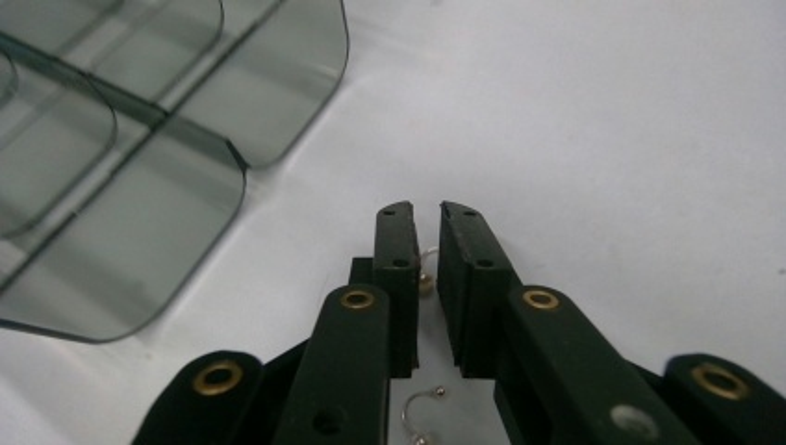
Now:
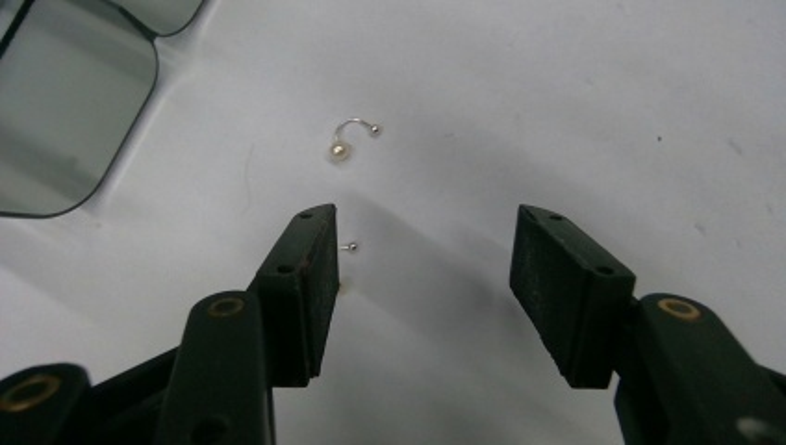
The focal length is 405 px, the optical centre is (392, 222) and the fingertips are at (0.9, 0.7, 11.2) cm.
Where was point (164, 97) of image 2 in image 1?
[242, 225]
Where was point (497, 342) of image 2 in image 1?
out of view
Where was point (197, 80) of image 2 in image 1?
[277, 210]
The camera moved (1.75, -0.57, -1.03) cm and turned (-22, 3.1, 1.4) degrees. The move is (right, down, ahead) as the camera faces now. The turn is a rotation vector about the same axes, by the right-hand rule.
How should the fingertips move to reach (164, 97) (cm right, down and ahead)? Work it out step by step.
Match in image 1: (242, 225)
Lens distortion: small
Corrected for the turn = (242, 225) rotated by (22, -3.1, -1.4) degrees = (202, 64)
Shift in x = 202 − 164 = 38 px
Pixels from centre = 202 − 392 = -190 px
Depth = (focal length × move right − pixels from centre × move ahead) ÷ shift = (405 × 1.75 − (-190) × (-1.03)) ÷ 38 = (708.75 − 195.7) ÷ 38 = 513.05 ÷ 38 = 13.5 cm
Right of the camera = (x − centre x) × depth ÷ focal length = (164 − 392) × 13.5 ÷ 405 = -7.6 cm
Down from the camera = (y − centre y) × depth ÷ focal length = (97 − 222) × 13.5 ÷ 405 = -4.2 cm
Offset = (right, down, depth) − fingertips = (-7.6, -4.2, 13.5) − (0.9, 0.7, 11.2) = (-8.5, -4.9, 2.3) cm
Would closing now pinch that exact spot? no
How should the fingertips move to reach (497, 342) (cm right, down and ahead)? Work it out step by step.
Match in image 1: out of view, so can't triangulate
Depth by eye ≈ 11.9 cm
Right of the camera = (x − centre x) × depth ÷ focal length = (497 − 392) × 11.9 ÷ 405 = 3.1 cm
Down from the camera = (y − centre y) × depth ÷ focal length = (342 − 222) × 11.9 ÷ 405 = 3.5 cm
Offset = (right, down, depth) − fingertips = (3.1, 3.5, 11.9) − (0.9, 0.7, 11.2) = (2.2, 2.8, 0.7) cm
Would closing now pinch that exact spot? no
